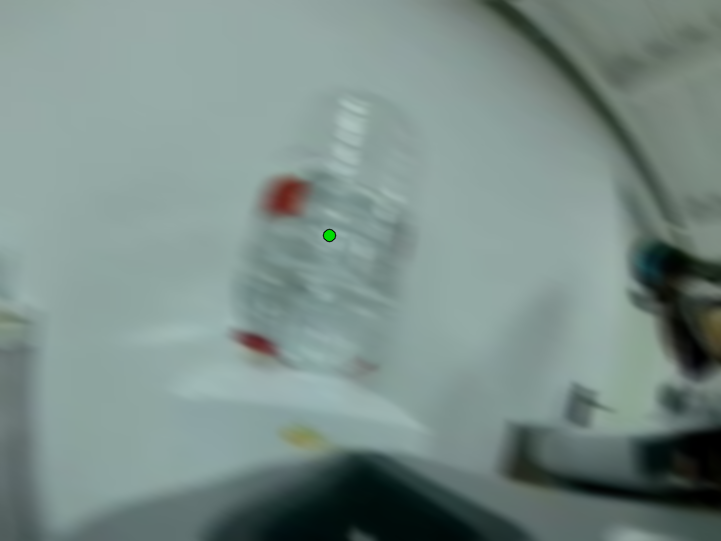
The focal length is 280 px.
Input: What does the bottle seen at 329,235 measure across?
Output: 21.2 centimeters
